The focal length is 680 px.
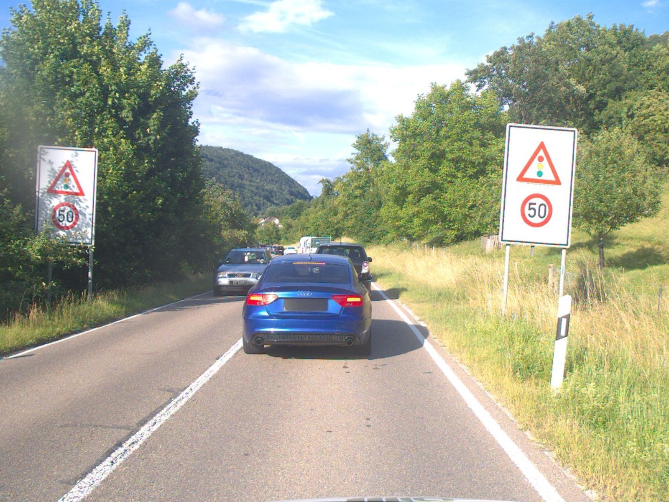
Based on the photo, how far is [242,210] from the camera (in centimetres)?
4975

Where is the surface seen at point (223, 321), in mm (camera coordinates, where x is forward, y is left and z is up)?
(13862, 2259, -1364)

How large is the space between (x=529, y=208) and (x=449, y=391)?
5.38 m

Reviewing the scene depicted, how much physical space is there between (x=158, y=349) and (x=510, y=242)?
615cm

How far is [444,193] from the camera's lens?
47.4 meters

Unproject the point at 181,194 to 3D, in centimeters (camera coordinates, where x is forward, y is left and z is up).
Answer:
(2140, 479, 168)

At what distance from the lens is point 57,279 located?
19060 mm

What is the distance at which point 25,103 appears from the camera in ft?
60.6

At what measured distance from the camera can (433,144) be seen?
160 feet

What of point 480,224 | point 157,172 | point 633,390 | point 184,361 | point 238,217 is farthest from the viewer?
point 238,217

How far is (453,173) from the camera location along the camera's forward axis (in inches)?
1929

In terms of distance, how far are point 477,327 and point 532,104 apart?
2500 inches

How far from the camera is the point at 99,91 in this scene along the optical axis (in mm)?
19559

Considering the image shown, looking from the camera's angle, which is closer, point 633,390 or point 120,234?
point 633,390

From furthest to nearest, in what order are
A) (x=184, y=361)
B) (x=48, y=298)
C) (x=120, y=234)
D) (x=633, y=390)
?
1. (x=120, y=234)
2. (x=48, y=298)
3. (x=184, y=361)
4. (x=633, y=390)

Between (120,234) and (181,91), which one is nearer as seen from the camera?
(120,234)

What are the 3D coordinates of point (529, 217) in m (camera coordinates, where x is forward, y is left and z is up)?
(11.77, -3.45, 0.56)

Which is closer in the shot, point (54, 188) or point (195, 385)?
point (195, 385)

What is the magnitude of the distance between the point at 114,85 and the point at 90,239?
6.79 meters

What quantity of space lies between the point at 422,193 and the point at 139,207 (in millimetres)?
31501

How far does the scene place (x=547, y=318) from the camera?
24.8 ft

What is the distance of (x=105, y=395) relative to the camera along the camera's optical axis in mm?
6923

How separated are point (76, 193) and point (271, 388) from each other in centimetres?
926
